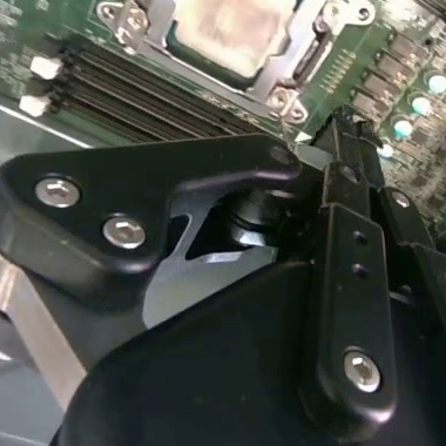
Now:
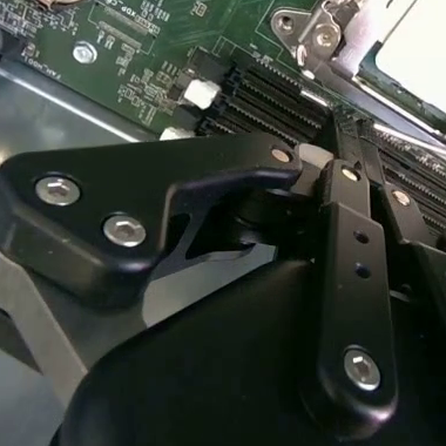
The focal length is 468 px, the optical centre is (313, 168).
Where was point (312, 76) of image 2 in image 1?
[135, 51]
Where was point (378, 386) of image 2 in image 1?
on the gripper
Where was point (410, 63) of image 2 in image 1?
[201, 37]
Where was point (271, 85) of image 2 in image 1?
[107, 60]
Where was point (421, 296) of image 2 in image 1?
on the gripper
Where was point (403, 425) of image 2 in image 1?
on the gripper
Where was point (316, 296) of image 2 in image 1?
on the gripper
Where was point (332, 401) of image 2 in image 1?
on the gripper
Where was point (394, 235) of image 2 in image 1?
on the gripper
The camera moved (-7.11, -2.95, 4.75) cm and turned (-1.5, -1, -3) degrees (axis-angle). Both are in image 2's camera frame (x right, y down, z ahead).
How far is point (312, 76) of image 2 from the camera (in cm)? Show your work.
Same point in image 1: (135, 51)
Lens distortion: small
With the camera's turn undone = (135, 51) rotated by (1.5, 1, 3) degrees = (150, 30)
Disparity in x = 150 - 312 = -162 px
Pixels from centre = 150 - 313 = -163 px
Depth = (focal length * move right - pixels from centre * move ahead) / disparity = (468 * (-7.11) - (-163) * 4.75) / (-162) = (-3327.48 - (-774.25)) / (-162) = -2553.23 / (-162) = 15.8 cm
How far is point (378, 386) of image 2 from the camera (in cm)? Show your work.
Same point in image 1: it moves with the camera, so can't triangulate
Estimated depth: about 6.2 cm
